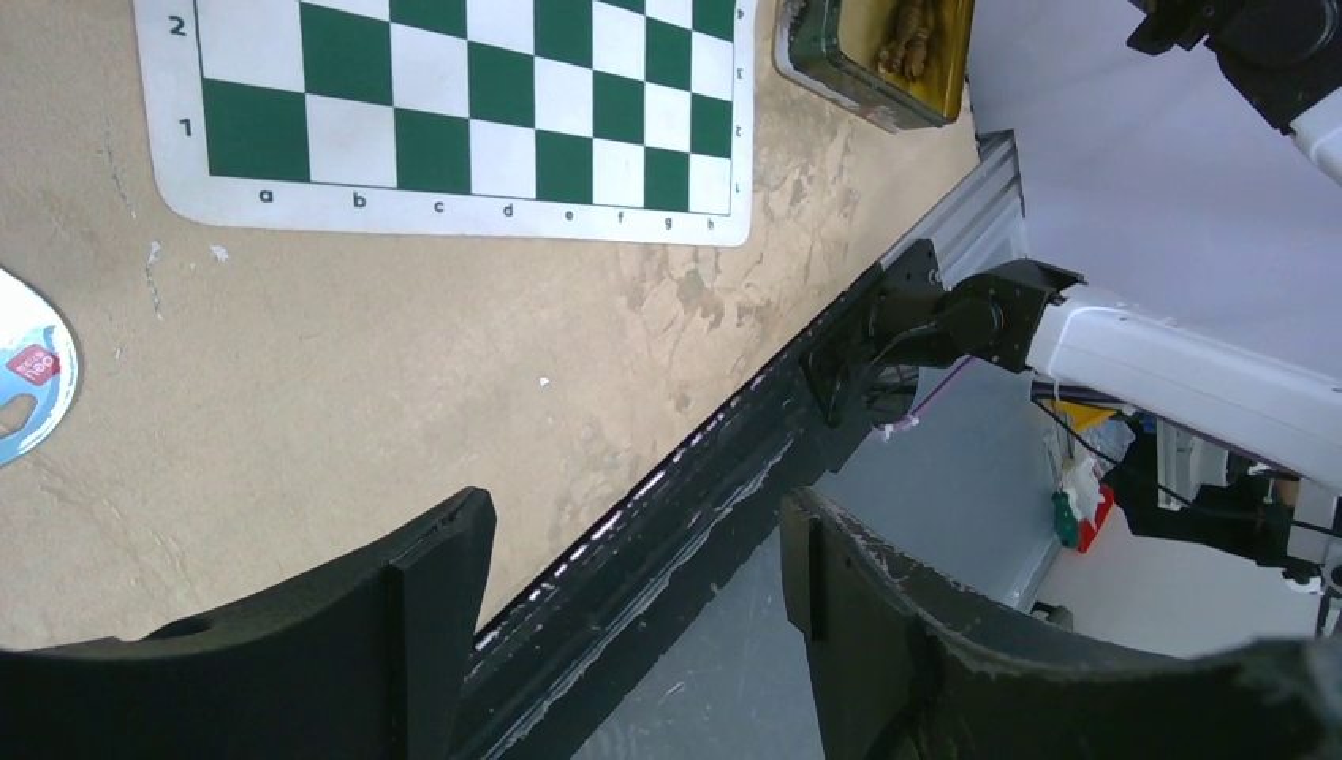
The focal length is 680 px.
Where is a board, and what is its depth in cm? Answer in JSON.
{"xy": [421, 117], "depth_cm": 32.2}
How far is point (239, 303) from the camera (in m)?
0.284
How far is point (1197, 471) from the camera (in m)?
1.229
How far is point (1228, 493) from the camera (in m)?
1.218
